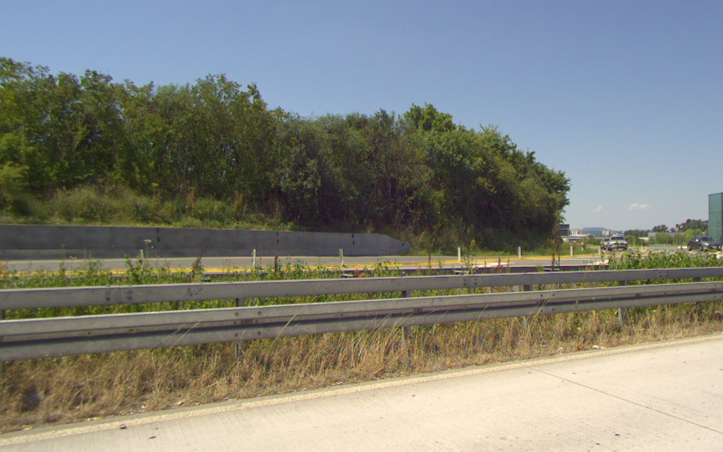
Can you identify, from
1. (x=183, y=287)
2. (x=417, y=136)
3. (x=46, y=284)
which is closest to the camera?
(x=183, y=287)

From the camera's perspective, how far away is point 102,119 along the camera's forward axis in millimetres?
22157

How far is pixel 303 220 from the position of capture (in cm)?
2590

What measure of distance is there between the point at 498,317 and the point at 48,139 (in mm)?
19984

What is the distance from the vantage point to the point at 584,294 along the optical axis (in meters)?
7.33

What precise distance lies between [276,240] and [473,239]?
1669cm

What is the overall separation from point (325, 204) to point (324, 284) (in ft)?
68.9

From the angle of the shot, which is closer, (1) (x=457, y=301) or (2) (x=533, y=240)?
(1) (x=457, y=301)

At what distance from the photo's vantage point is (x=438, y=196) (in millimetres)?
35088

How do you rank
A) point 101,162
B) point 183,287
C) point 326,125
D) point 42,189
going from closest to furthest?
point 183,287
point 42,189
point 101,162
point 326,125

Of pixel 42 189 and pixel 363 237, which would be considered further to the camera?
pixel 363 237

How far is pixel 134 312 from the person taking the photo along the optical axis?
5.78 meters

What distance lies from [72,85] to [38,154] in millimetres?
3305

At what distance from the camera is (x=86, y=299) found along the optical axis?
4800mm

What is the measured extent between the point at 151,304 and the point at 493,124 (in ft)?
142

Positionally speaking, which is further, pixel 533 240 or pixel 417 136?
pixel 533 240

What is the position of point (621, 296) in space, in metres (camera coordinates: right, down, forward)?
(3.90, 1.01, 7.63)

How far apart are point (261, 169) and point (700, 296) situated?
774 inches

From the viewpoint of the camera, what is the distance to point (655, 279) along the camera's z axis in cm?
923

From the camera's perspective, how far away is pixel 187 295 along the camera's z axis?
5.17 metres

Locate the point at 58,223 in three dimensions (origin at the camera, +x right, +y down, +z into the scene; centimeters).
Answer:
(-1028, -9, 1863)

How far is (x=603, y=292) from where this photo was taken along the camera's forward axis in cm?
755

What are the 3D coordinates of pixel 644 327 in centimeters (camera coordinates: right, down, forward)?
(419, 145, 752)
